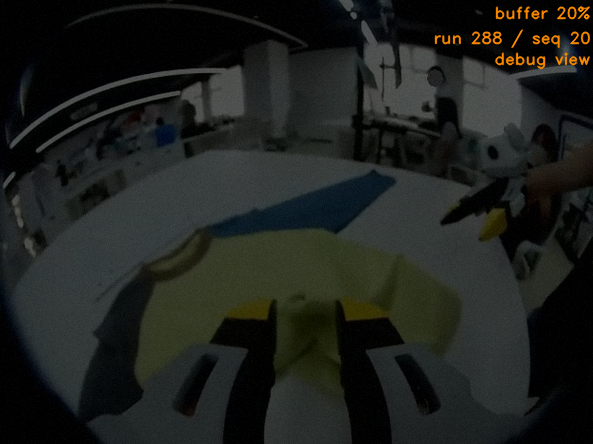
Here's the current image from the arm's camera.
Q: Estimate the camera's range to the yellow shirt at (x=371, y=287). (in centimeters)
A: 17 cm.
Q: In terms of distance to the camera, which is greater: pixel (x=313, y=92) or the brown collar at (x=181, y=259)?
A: Pixel (x=313, y=92).
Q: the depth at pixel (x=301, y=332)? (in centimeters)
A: 15 cm.
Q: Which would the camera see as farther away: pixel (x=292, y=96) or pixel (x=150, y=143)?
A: Pixel (x=292, y=96).
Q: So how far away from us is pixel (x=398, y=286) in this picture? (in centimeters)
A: 17 cm.
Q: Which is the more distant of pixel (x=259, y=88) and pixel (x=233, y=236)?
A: Pixel (x=259, y=88).
